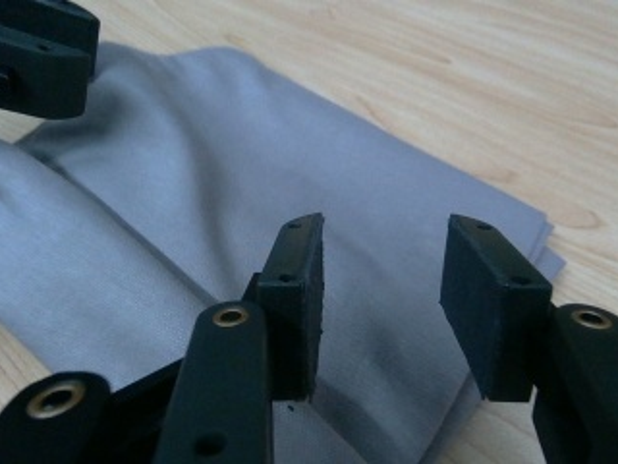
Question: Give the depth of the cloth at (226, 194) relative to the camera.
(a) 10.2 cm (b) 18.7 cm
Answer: (b)

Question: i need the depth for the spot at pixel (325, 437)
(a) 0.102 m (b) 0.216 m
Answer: (a)

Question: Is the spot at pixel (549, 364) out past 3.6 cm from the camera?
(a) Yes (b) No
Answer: (a)

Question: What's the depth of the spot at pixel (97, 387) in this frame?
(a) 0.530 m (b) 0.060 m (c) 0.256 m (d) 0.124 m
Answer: (b)

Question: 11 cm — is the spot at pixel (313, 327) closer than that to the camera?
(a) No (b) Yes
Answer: (b)

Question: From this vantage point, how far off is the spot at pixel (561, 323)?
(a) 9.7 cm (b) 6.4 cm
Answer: (b)

